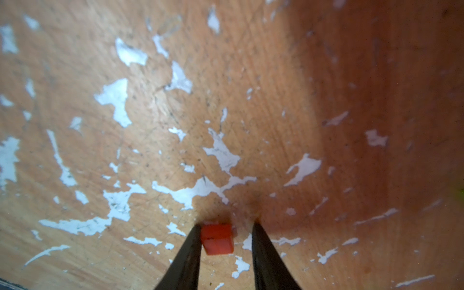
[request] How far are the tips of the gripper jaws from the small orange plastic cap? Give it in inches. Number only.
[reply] 0.3
